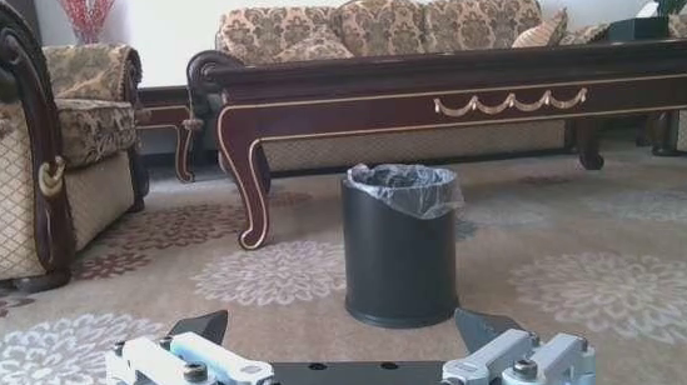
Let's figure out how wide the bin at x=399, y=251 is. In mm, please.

Approx. 203 mm

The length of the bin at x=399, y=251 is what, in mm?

Approx. 318 mm

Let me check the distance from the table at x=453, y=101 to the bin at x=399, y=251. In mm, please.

Approx. 690 mm

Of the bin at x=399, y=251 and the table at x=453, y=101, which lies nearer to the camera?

The bin

